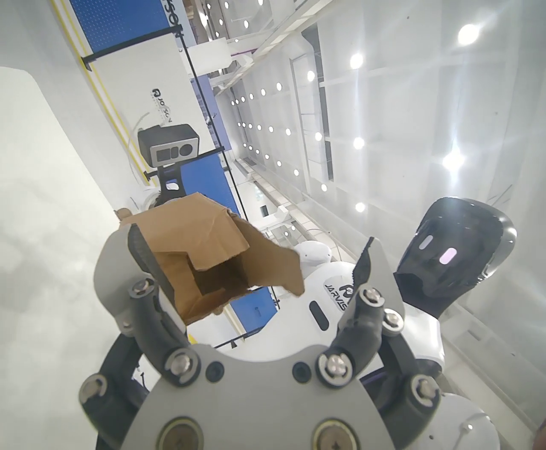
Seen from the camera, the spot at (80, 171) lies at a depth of 533 mm.
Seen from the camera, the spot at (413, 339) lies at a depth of 343 mm.
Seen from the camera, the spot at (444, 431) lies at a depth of 242 mm.
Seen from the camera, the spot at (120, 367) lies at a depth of 67 mm.
